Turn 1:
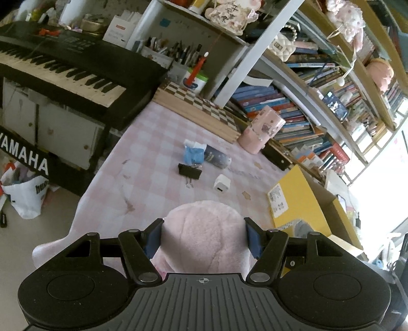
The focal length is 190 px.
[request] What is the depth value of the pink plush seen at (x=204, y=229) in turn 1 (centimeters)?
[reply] 11.7cm
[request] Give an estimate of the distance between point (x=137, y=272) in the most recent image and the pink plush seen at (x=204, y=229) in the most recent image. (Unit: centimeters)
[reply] 6.1cm
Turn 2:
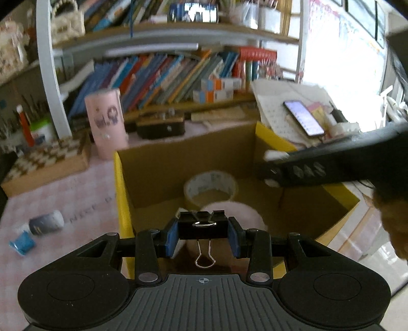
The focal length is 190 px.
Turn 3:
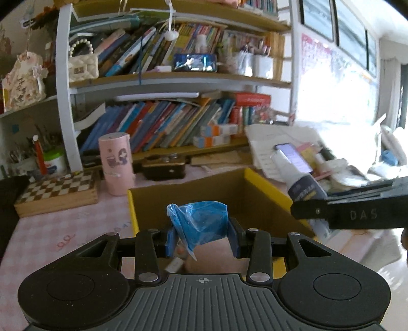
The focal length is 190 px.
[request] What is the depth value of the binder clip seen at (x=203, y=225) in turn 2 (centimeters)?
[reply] 12.3cm
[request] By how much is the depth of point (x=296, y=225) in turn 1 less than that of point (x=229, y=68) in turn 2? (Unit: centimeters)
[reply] 44.1cm
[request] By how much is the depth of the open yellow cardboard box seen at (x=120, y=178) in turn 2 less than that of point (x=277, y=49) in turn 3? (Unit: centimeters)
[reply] 50.9cm
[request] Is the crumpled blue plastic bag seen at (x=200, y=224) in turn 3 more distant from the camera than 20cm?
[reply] No
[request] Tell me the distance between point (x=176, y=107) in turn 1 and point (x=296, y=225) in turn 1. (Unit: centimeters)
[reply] 44.3cm
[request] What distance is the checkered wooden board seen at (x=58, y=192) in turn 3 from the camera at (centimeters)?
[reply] 40.4cm
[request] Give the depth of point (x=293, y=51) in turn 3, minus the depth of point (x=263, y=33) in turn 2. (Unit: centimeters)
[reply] 14.7cm
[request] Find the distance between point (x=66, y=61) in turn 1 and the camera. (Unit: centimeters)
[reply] 35.1cm
